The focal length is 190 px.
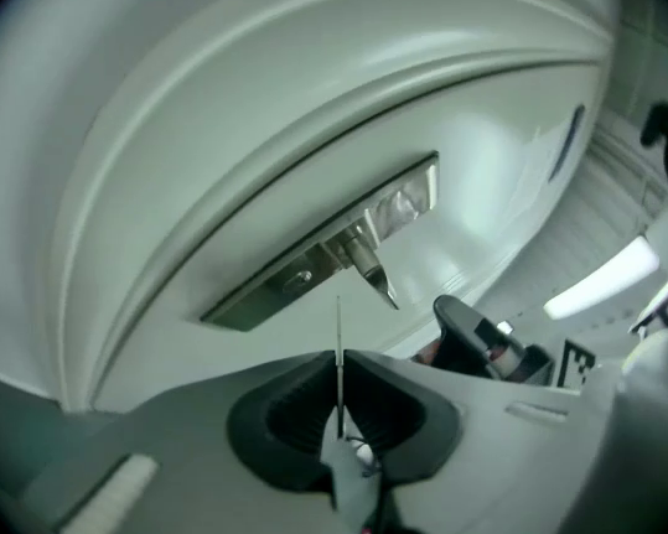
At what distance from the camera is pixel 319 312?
0.301 m

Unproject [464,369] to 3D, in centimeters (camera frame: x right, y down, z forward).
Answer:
(13.9, 11.2, 16.1)

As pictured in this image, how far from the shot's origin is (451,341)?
175 mm

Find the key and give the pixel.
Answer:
(338, 325)

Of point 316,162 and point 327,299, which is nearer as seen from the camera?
point 316,162

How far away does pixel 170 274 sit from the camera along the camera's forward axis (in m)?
0.140

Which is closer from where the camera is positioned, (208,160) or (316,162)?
(208,160)

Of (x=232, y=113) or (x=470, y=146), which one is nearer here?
(x=232, y=113)

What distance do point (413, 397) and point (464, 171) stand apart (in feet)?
0.812

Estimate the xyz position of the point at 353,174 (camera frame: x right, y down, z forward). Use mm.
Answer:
(16, -76, 143)

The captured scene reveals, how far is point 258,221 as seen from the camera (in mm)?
142

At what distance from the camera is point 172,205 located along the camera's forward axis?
0.100 metres

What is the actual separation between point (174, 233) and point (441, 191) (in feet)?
0.896

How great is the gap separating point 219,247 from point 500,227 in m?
0.589

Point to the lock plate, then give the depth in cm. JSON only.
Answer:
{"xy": [319, 263], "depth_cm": 19.4}

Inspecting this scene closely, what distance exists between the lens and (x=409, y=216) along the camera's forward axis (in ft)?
0.641

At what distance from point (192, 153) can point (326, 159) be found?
0.289ft

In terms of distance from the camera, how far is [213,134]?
8.1 centimetres

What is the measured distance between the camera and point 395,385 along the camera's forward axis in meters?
0.065
